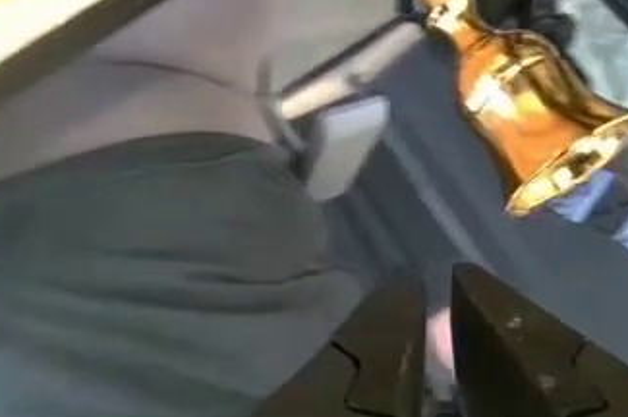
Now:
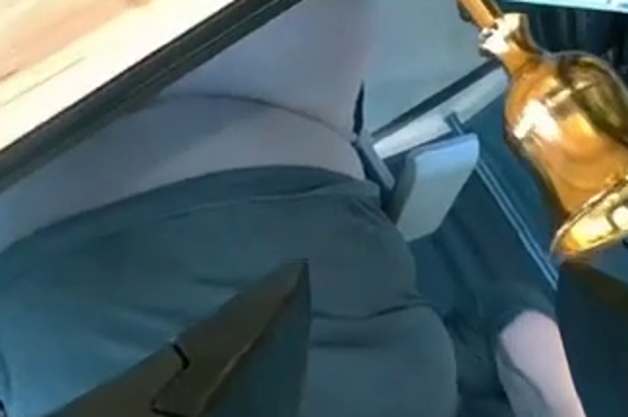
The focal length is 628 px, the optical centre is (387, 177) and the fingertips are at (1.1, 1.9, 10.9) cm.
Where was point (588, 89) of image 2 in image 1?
[534, 66]
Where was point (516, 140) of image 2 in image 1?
[469, 113]
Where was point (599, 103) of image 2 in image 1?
[547, 80]
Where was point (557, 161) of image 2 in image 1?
[511, 134]
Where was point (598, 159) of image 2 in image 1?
[548, 132]
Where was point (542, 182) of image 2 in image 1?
[495, 153]
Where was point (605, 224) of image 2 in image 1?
[548, 185]
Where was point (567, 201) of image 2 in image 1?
[521, 170]
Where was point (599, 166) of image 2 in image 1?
[550, 139]
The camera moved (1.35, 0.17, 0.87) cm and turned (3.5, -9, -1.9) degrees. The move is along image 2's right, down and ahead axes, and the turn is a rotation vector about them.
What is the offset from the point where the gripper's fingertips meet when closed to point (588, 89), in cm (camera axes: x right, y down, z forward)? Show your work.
Match in image 1: (534, 66)
Lens distortion: small
Corrected for the turn = (534, 66) rotated by (-3.5, 9, 1.9) degrees = (644, 107)
Shift in x = 644 - 588 = 56 px
Pixels from centre = 644 - 387 = 257 px
Depth = (focal length * move right - pixels from centre * move ahead) / shift = (628 * 1.35 - 257 * 0.87) / 56 = (847.8 - 223.59) / 56 = 624.21 / 56 = 11.1 cm
Right of the camera = (x - centre x) * depth / focal length = (588 - 387) * 11.1 / 628 = 3.6 cm
Down from the camera = (y - centre y) * depth / focal length = (89 - 177) * 11.1 / 628 = -1.6 cm
Offset = (right, down, depth) - fingertips = (3.6, -1.6, 11.1) - (1.1, 1.9, 10.9) = (2.5, -3.5, 0.2) cm
Between the fingers? no
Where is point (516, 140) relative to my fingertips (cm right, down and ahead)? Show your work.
Match in image 1: (469, 113)
Lens distortion: small
Corrected for the turn = (469, 113) rotated by (-3.5, 9, 1.9) degrees = (573, 155)
Shift in x = 573 - 516 = 57 px
Pixels from centre = 573 - 387 = 186 px
Depth = (focal length * move right - pixels from centre * move ahead) / shift = (628 * 1.35 - 186 * 0.87) / 57 = (847.8 - 161.82) / 57 = 685.98 / 57 = 12.0 cm
Right of the camera = (x - centre x) * depth / focal length = (516 - 387) * 12.0 / 628 = 2.5 cm
Down from the camera = (y - centre y) * depth / focal length = (140 - 177) * 12.0 / 628 = -0.7 cm
Offset = (right, down, depth) - fingertips = (2.5, -0.7, 12.0) - (1.1, 1.9, 10.9) = (1.4, -2.6, 1.1) cm
Between the fingers? no
